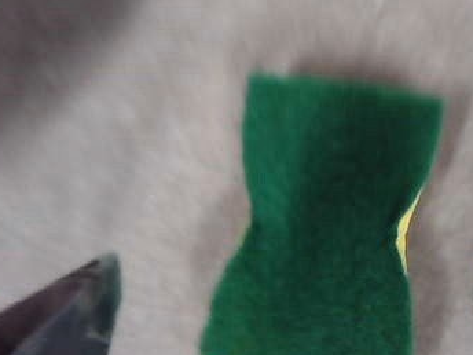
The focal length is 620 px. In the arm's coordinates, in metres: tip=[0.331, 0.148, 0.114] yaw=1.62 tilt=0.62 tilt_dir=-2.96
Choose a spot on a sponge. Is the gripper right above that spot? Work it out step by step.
Sponge: pixel (325, 235)
Going straight down, the gripper lands at: (316, 281)
Offset right in the picture ≈ 0.003 m
Offset up in the picture ≈ 0.014 m
Picture right, in the arm's axes = (cos(yaw), sin(yaw)) = (cos(1.62), sin(1.62)) = (-0.049, 0.999)
Picture up, in the arm's axes = (-sin(yaw), cos(yaw)) = (-0.999, -0.049)
Move = offset right * picture right + offset up * picture up = 0.003 * (-0.049, 0.999) + 0.014 * (-0.999, -0.049) = (-0.014, 0.002) m
Target = tip + move = (0.331, 0.148) + (-0.014, 0.002) = (0.317, 0.150) m
Distance to move = sqrt((-0.014)^2 + 0.002^2) = 0.014 m
Lined up (within 0.02 m)? 0.014 < 0.02, so yes
